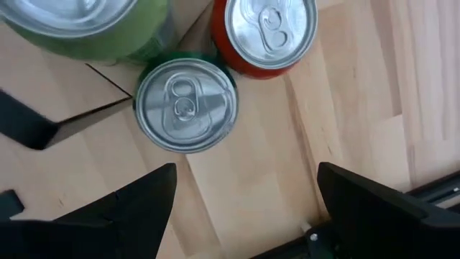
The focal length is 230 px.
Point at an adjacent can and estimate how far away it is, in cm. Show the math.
Pixel: (264, 29)
Opposite edges: (213, 39), (313, 39)
Size in the image = 313 − 213 = 100 px
Real size ≈ 5.8 cm
Distance from the camera = focal length × real size / size in the image = 230 × 5.8 / 100 = 13.3 cm
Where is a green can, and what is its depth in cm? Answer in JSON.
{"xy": [88, 29], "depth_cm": 7.6}
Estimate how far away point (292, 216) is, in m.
0.30
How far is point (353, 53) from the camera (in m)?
0.27
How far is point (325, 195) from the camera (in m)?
0.10
